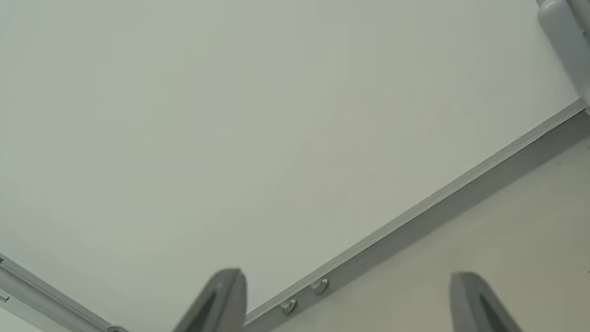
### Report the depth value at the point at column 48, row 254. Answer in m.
0.929 metres

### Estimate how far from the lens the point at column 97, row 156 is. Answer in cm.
82.9 centimetres

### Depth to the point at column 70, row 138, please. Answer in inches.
32.1 inches

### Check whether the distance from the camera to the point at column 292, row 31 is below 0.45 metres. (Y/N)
N

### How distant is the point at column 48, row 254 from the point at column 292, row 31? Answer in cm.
59.4 centimetres

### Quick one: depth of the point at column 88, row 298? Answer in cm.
97.6 centimetres

